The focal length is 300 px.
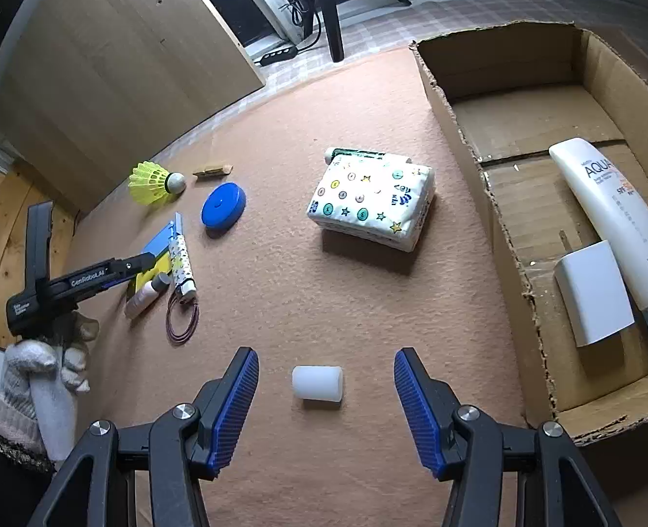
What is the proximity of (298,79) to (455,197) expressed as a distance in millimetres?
275

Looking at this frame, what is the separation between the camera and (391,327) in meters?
0.18

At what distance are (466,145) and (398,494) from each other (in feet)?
0.64

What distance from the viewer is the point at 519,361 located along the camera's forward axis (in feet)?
0.42

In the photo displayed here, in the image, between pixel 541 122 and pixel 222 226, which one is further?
pixel 222 226

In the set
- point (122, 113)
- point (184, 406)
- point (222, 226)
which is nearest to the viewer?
point (184, 406)

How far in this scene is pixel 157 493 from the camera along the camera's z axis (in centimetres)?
4.3

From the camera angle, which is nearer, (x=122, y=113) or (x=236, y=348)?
(x=236, y=348)

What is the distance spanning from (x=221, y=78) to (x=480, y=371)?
17.91 inches

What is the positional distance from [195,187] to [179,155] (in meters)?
0.11

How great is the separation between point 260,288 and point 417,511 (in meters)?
0.19

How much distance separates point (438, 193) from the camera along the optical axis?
0.20 meters

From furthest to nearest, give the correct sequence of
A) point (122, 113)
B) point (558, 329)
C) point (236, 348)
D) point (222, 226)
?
1. point (122, 113)
2. point (222, 226)
3. point (236, 348)
4. point (558, 329)

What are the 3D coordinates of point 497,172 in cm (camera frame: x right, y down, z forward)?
(11.9, -6.4, 17.5)

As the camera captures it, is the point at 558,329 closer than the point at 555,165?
Yes

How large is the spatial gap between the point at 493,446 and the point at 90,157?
0.69m

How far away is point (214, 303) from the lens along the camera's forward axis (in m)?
0.25

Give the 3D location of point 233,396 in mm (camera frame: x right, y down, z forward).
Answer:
(-28, 41, 84)

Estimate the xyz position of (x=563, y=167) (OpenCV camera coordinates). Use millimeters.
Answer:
(148, -61, 135)

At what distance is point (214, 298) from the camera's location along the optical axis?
0.823 feet

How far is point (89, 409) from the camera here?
300mm

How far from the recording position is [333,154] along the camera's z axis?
232 millimetres

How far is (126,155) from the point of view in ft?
1.48
